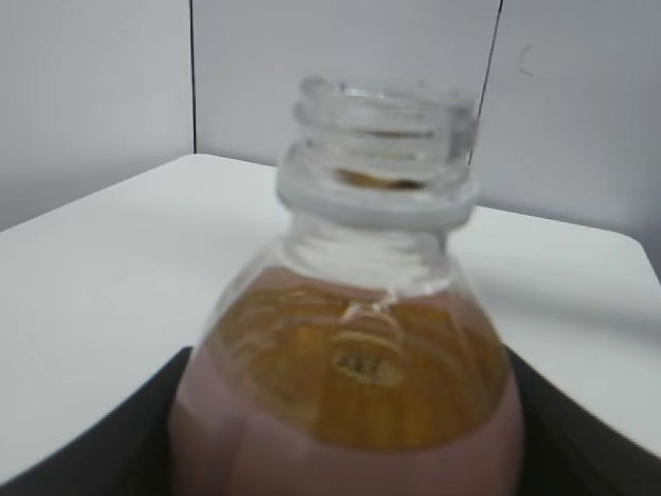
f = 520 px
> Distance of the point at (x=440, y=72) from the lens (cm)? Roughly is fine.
62 centimeters
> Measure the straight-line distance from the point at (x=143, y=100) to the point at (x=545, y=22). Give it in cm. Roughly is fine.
50 centimeters
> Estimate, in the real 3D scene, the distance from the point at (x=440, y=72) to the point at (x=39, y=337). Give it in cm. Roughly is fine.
51 centimeters
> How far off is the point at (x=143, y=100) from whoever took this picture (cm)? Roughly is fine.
68 centimeters
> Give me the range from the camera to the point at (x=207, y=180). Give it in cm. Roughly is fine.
67 centimeters
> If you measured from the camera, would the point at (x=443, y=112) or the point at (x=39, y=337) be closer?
the point at (x=39, y=337)
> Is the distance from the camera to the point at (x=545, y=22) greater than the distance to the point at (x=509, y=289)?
yes
